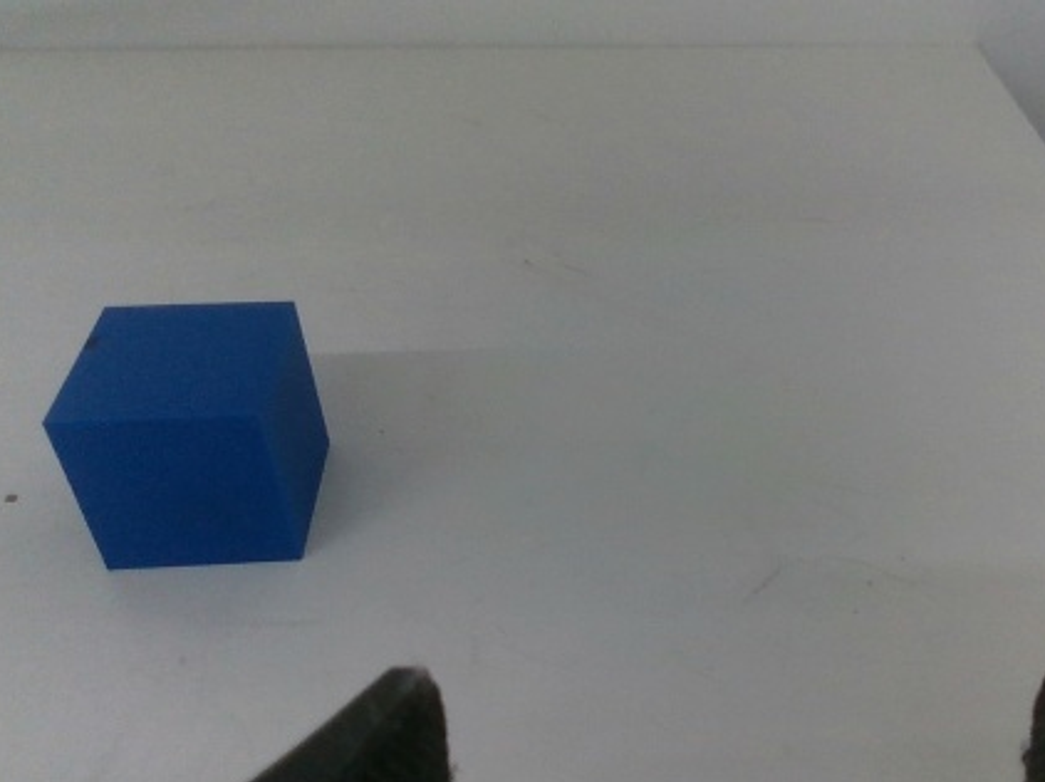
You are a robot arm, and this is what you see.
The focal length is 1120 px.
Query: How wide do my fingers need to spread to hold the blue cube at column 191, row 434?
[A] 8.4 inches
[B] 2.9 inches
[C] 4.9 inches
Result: B
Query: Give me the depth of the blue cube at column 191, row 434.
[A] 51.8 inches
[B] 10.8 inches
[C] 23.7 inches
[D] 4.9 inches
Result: B
